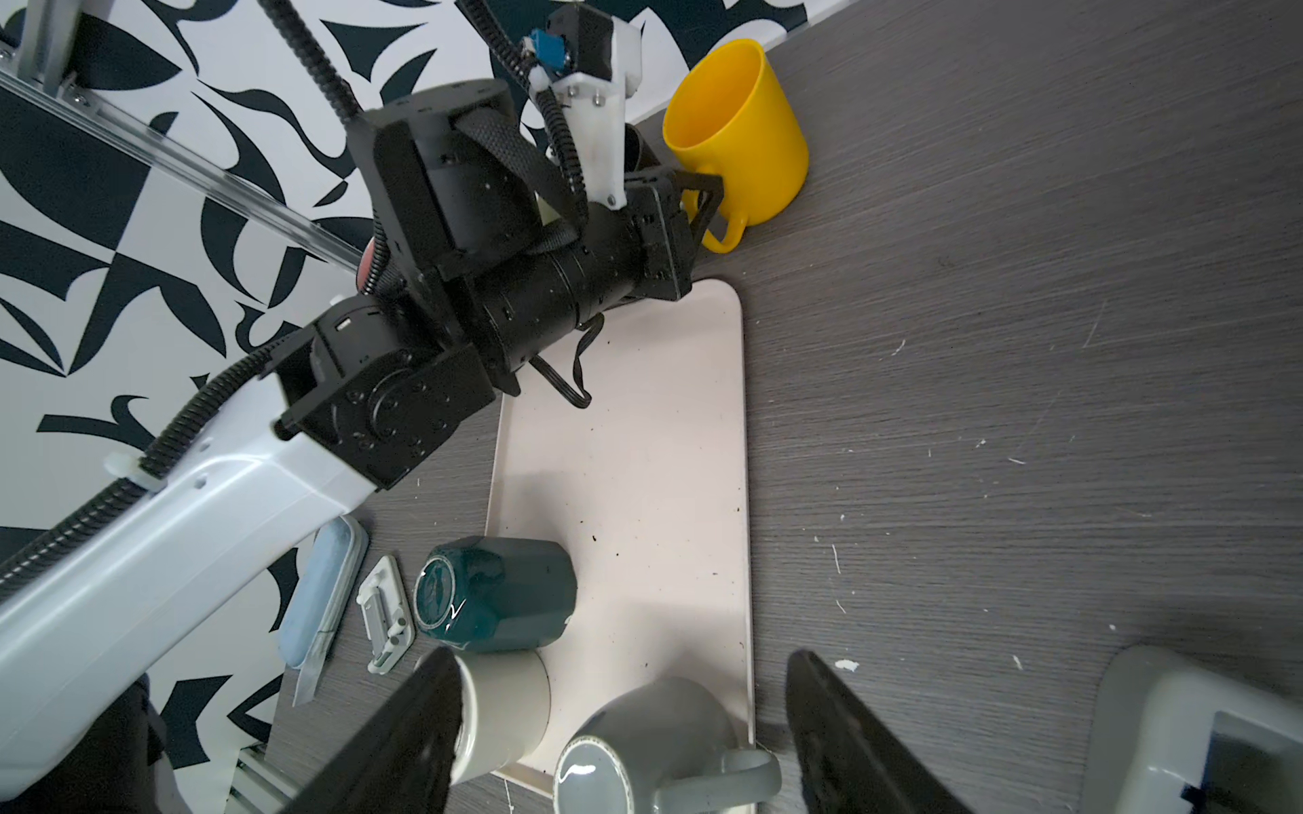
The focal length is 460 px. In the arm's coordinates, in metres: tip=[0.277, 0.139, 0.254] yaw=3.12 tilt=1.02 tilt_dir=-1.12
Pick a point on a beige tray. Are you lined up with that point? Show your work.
Beige tray: at (617, 479)
Going straight down, the gripper lands at: (855, 630)
Offset right in the image ≈ -0.169 m
Offset up in the image ≈ 0.111 m
Image right, in the arm's axes = (cos(yaw), sin(yaw)) = (cos(3.12), sin(3.12)) = (-1.000, 0.022)
Image up, in the arm's axes = (-sin(yaw), cos(yaw)) = (-0.022, -1.000)
Move = offset right · image right + offset up · image up = -0.169 · (-1.000, 0.022) + 0.111 · (-0.022, -1.000) = (0.167, -0.115) m
Goal = tip + move = (0.277, 0.139) + (0.167, -0.115) = (0.444, 0.024) m
Distance to move = √(0.167² + (-0.115)²) = 0.203 m
Lined up (within 0.02 m)? 0.203 ≥ 0.02, so no
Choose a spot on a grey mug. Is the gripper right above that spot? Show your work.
Grey mug: at (653, 756)
Going straight down, the gripper lands at: (855, 630)
Offset right in the image ≈ -0.092 m
Offset up in the image ≈ -0.055 m
Image right, in the arm's axes = (cos(yaw), sin(yaw)) = (cos(3.12), sin(3.12)) = (-1.000, 0.022)
Image up, in the arm's axes = (-sin(yaw), cos(yaw)) = (-0.022, -1.000)
Move = offset right · image right + offset up · image up = -0.092 · (-1.000, 0.022) + (-0.055) · (-0.022, -1.000) = (0.093, 0.053) m
Goal = tip + move = (0.277, 0.139) + (0.093, 0.053) = (0.370, 0.192) m
Distance to move = √(0.093² + 0.053²) = 0.107 m
Lined up (within 0.02 m)? 0.107 ≥ 0.02, so no
